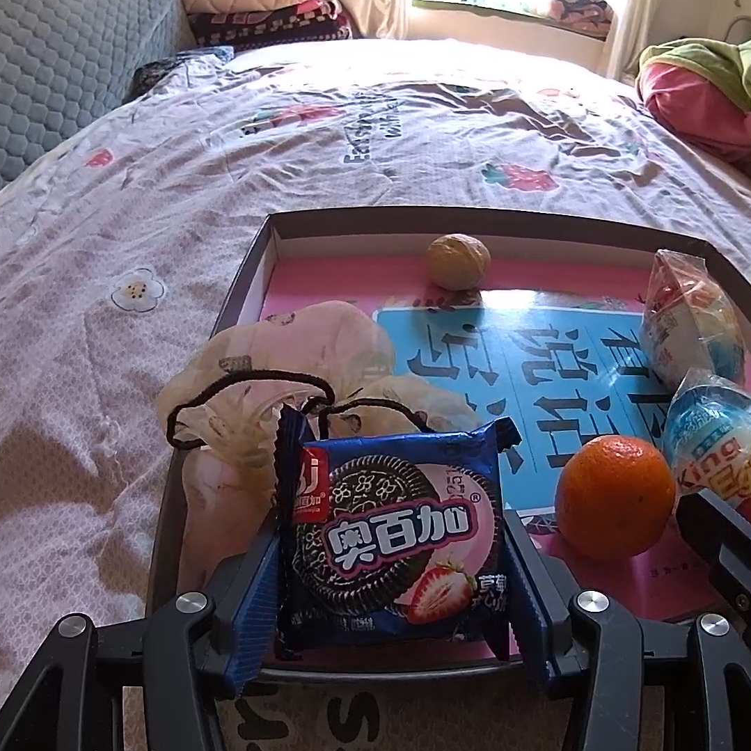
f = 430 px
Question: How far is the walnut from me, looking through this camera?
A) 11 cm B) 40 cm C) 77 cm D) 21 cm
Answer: D

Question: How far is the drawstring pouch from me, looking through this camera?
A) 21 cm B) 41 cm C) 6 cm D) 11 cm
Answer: D

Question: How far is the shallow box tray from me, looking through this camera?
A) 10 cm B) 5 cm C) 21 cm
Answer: C

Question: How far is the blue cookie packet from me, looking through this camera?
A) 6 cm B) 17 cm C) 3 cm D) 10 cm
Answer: D

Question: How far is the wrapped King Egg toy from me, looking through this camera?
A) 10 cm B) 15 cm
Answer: A

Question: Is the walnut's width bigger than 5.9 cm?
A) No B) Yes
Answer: A

